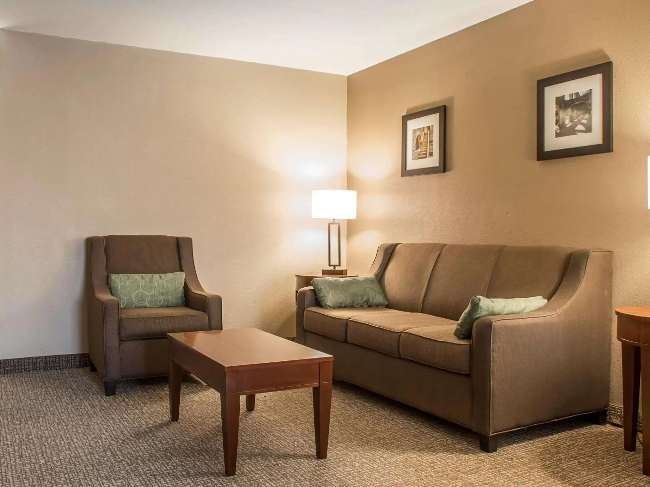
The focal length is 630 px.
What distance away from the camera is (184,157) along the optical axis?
5.11 meters

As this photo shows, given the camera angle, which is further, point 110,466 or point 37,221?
point 37,221

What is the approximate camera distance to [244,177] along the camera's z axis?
5.37 metres

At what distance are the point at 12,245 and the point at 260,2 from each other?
243cm

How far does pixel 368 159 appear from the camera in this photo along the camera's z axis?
18.2 feet

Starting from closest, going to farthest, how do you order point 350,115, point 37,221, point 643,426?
point 643,426 → point 37,221 → point 350,115

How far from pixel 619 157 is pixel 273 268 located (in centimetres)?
303

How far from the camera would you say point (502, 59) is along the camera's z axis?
4.11 m

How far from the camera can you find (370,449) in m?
2.93

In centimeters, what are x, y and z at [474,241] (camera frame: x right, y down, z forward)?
(103, -1, 431)

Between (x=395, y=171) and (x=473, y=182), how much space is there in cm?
96

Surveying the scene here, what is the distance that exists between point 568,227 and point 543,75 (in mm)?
956

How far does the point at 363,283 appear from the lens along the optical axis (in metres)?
4.46

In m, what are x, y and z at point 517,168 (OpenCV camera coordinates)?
(1.22, -0.48, 4.00)

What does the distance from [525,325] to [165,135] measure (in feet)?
10.8

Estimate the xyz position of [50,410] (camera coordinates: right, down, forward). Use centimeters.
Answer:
(-153, 93, 354)

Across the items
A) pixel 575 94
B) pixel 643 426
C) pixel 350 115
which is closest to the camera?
pixel 643 426

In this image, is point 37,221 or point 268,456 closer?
point 268,456

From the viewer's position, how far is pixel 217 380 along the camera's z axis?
8.96 feet

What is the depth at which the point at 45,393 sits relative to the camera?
391 centimetres

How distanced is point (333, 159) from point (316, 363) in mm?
3254

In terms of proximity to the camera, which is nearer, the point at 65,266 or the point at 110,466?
the point at 110,466

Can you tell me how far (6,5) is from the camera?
4.01 metres
